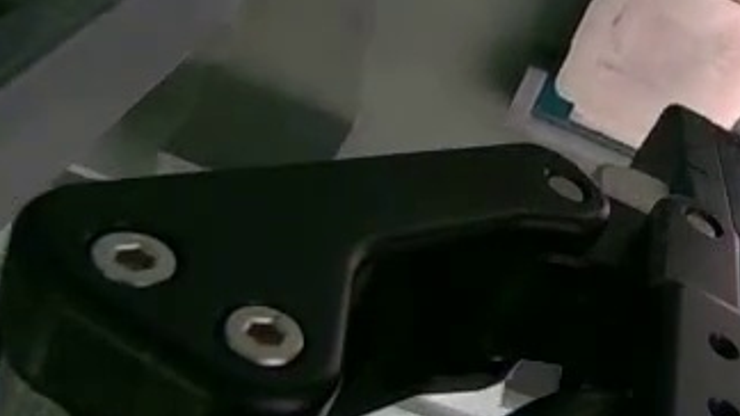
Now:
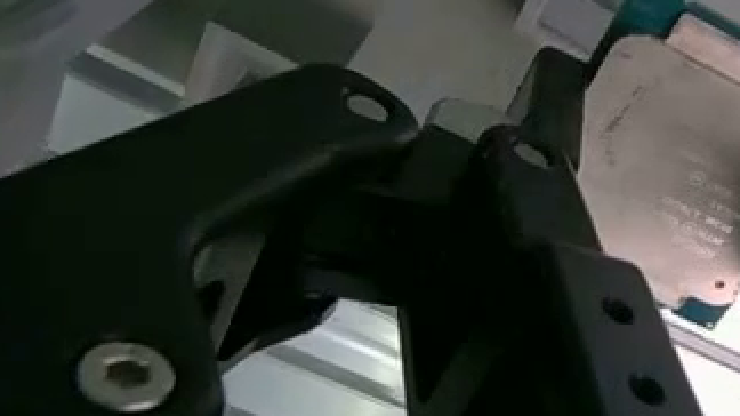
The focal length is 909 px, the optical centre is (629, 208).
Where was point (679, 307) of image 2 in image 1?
out of view
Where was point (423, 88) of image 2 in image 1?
hidden
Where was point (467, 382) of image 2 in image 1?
on the gripper
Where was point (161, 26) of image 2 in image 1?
[128, 138]
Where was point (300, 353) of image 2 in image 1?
out of view
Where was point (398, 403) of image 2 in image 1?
out of view
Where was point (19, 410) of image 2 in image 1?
on the gripper
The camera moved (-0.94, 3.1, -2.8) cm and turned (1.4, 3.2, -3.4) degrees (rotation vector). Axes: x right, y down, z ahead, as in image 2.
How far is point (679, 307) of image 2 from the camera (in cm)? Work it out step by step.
Match in image 1: out of view, so can't triangulate
Estimated depth ≈ 16.5 cm
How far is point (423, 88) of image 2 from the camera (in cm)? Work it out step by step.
Match in image 1: hidden, so can't triangulate
Estimated depth ≈ 26.5 cm
